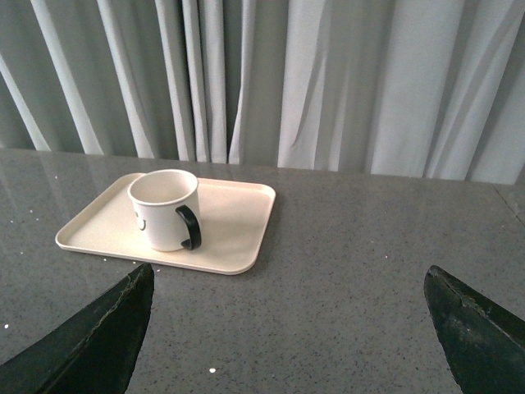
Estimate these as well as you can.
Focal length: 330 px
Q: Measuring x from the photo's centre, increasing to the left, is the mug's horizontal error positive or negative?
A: positive
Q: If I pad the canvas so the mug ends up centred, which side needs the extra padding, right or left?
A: left
